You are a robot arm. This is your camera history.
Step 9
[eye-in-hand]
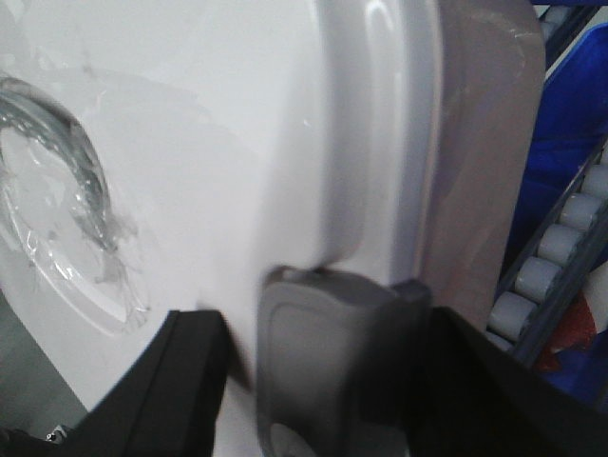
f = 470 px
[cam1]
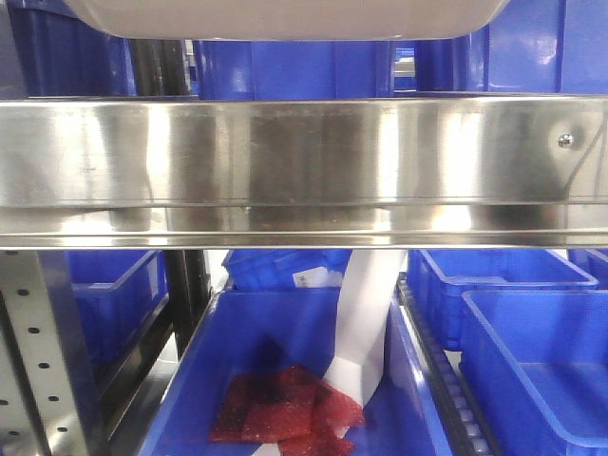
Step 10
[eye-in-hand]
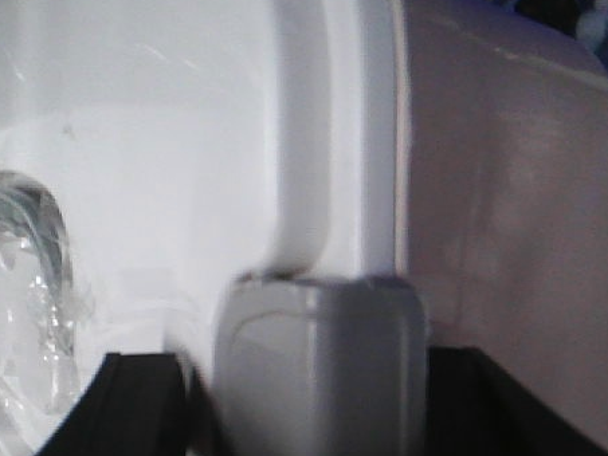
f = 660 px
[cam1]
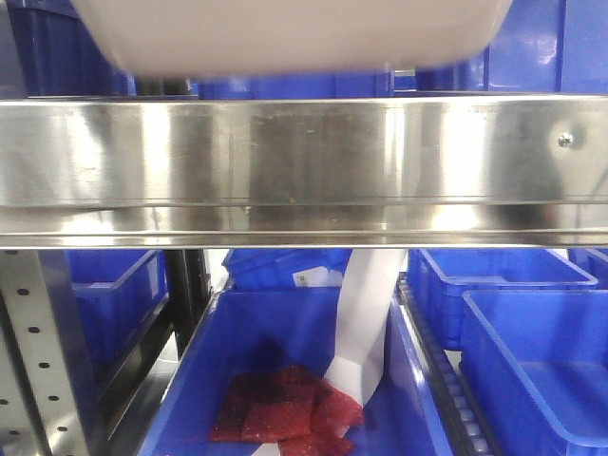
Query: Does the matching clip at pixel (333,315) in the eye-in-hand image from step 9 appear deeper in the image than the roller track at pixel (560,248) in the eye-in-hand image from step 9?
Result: no
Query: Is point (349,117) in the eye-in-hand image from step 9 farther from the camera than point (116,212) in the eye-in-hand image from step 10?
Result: no
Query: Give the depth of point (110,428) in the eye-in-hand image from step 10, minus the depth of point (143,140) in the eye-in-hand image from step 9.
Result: -30 mm
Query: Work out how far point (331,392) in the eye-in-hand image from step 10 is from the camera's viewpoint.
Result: 84 mm
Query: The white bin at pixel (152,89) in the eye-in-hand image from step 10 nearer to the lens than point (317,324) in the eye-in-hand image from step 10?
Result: no
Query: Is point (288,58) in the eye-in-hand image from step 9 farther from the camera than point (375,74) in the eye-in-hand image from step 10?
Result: no
